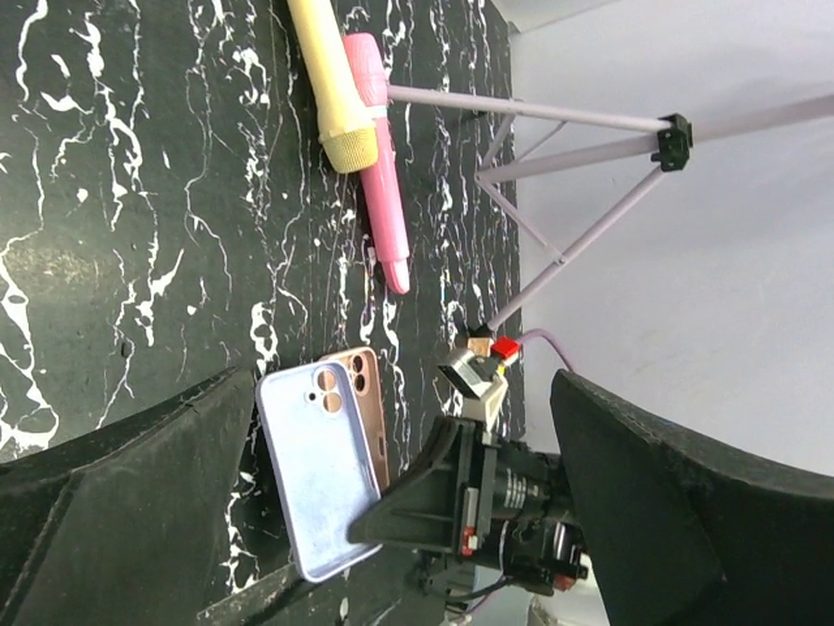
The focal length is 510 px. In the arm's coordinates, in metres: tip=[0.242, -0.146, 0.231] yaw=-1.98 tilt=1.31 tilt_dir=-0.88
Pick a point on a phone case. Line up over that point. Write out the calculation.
Phone case: pixel (310, 420)
Spot straight below the gripper: (45, 386)
Offset right in the picture: about 0.174 m
Offset up in the picture: about -0.021 m
Picture right, in the arm's axes = (cos(yaw), sin(yaw)) = (cos(-1.98), sin(-1.98)) = (-0.398, -0.917)
Picture up, in the arm's axes = (-sin(yaw), cos(yaw)) = (0.917, -0.398)
Move = offset right * picture right + offset up * picture up = 0.174 * (-0.398, -0.917) + (-0.021) * (0.917, -0.398) = (-0.089, -0.151) m
New position = tip + move = (0.242, -0.146) + (-0.089, -0.151) = (0.153, -0.297) m
Distance to move = sqrt((-0.089)^2 + (-0.151)^2) = 0.175 m
Lined up before the move (within 0.02 m)? 0.175 >= 0.02, so no
